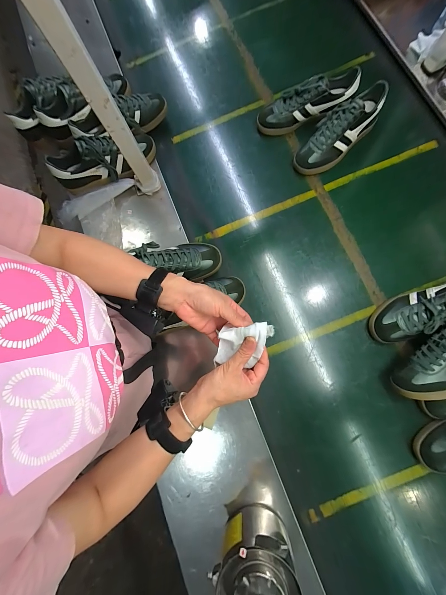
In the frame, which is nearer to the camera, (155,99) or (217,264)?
(217,264)

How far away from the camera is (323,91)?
60.6 cm

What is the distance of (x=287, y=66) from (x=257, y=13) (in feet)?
0.574

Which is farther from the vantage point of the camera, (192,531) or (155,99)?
(155,99)

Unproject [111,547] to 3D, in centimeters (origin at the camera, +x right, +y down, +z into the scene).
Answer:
(-55.7, 125.5, 116.6)

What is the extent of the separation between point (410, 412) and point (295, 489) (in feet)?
1.045

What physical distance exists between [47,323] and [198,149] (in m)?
0.664

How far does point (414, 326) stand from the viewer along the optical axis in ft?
1.683

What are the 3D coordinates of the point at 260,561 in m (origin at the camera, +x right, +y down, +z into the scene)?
(0.064, 0.450, 0.396)

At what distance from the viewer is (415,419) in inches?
21.13

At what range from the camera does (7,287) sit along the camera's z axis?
0.215 m

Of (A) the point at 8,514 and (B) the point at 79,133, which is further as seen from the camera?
(B) the point at 79,133

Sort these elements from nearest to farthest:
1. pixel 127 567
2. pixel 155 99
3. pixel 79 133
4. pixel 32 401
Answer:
pixel 32 401
pixel 79 133
pixel 155 99
pixel 127 567

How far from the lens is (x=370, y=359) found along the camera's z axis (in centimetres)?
56.4

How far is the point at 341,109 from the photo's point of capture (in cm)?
58.5

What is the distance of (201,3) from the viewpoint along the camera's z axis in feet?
2.531

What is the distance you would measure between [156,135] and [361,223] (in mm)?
655

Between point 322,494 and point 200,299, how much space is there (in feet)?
1.749

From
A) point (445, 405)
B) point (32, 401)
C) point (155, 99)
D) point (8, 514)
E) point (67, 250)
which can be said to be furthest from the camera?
point (155, 99)

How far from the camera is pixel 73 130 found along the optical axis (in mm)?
593

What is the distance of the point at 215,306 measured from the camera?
0.353 metres

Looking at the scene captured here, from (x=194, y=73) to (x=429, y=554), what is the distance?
1404 mm

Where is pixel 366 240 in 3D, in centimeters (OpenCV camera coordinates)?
(39.0, -15.3, 63.1)
